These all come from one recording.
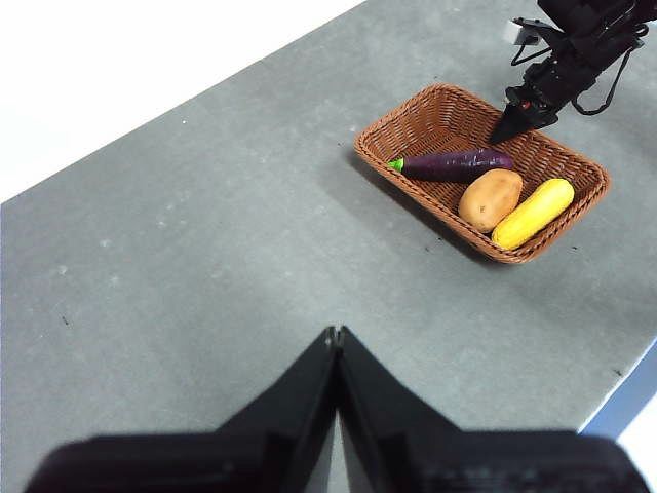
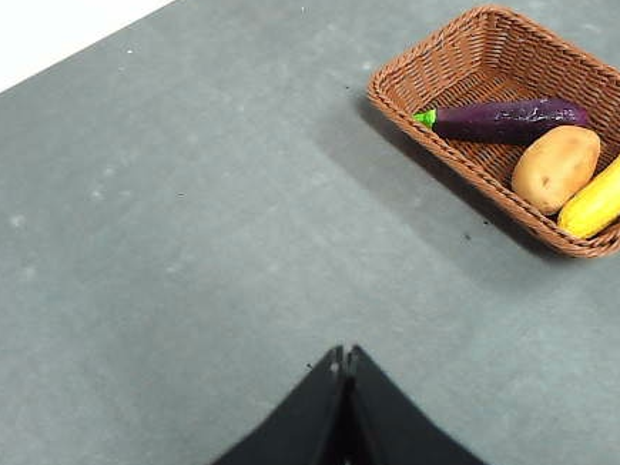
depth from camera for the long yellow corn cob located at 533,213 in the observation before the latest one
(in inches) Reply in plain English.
Estimated at 21.7 in.

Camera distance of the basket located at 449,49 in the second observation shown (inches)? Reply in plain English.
Roughly 27.0 in from the viewpoint.

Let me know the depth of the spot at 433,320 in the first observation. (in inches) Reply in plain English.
It's 21.7 in away.

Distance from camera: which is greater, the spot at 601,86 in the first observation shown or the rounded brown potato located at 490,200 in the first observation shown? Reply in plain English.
It would be the spot at 601,86 in the first observation shown.

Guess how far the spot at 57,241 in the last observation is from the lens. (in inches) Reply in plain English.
It's roughly 26.1 in from the lens.

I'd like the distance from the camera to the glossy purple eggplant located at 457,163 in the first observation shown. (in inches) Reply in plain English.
The camera is 24.7 in from the glossy purple eggplant located at 457,163 in the first observation shown.

